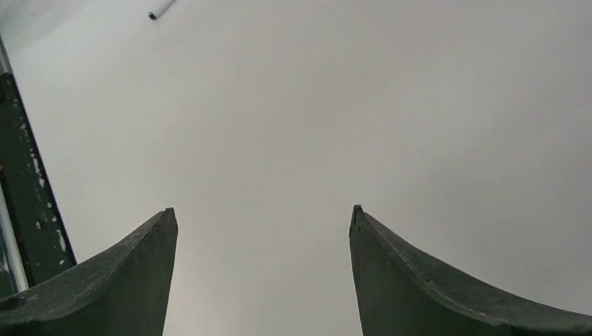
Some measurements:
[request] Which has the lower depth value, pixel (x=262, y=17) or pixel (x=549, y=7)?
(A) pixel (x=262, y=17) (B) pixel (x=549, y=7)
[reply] (B) pixel (x=549, y=7)
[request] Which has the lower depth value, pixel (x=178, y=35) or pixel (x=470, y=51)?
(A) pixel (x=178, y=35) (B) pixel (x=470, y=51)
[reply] (B) pixel (x=470, y=51)
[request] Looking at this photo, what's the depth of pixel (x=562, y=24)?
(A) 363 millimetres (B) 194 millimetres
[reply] (A) 363 millimetres
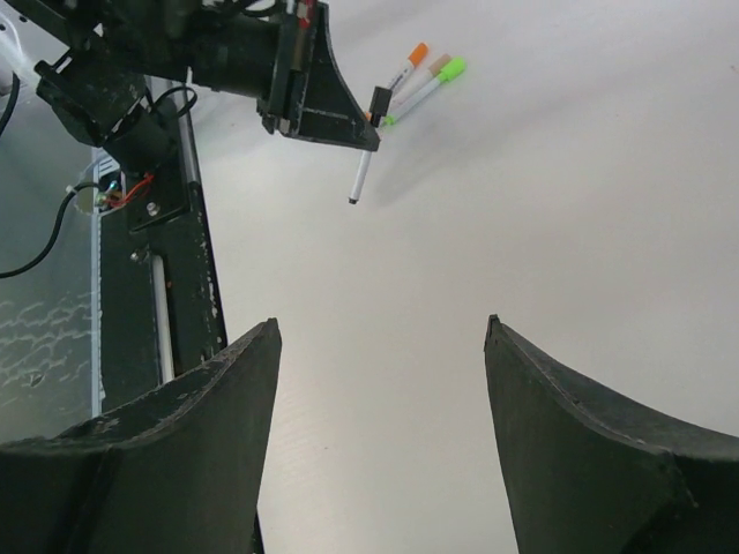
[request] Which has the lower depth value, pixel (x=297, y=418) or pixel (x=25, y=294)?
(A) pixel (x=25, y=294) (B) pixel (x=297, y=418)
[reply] (B) pixel (x=297, y=418)
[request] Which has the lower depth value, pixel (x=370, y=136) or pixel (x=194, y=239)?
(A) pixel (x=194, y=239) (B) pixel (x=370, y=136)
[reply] (B) pixel (x=370, y=136)
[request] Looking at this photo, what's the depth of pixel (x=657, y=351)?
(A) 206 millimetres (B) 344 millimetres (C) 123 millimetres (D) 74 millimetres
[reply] (B) 344 millimetres
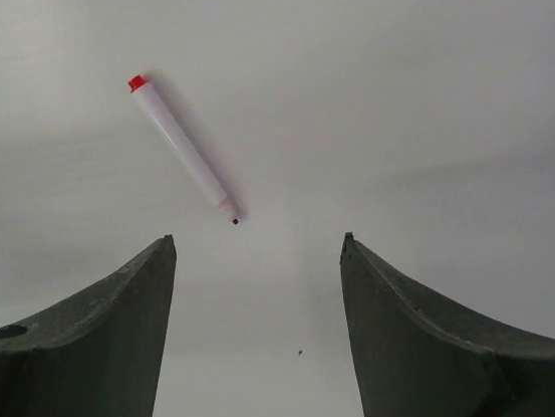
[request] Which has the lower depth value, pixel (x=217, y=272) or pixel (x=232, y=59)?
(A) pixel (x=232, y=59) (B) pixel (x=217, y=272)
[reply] (A) pixel (x=232, y=59)
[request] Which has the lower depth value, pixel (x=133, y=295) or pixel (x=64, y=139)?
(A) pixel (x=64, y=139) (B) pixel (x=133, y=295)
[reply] (B) pixel (x=133, y=295)
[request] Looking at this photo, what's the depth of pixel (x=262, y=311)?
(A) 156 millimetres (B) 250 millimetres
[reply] (B) 250 millimetres
